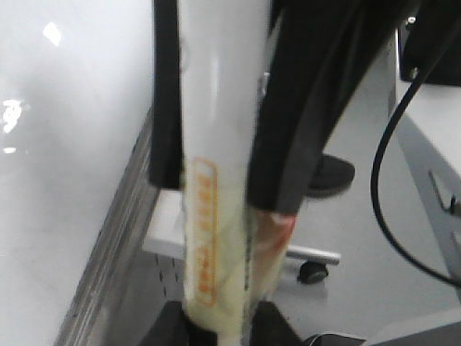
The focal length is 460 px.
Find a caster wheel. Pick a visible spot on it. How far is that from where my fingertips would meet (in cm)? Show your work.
Where the fingertips would meet: pixel (218, 334), depth ≈ 11.6 cm
Caster wheel: pixel (313, 272), depth ≈ 117.0 cm
Ahead = object depth - fingertip depth = 117.0 - 11.6 = 105.4 cm
Right of the fingertips ≈ 23.7 cm
Down from the fingertips ≈ 14.1 cm
Distance = √(ahead² + right² + down²) = √(105.4² + 23.7² + 14.1²) = 108.9 cm
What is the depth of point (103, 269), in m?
0.199
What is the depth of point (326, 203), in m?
1.325
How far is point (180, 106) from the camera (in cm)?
9.4
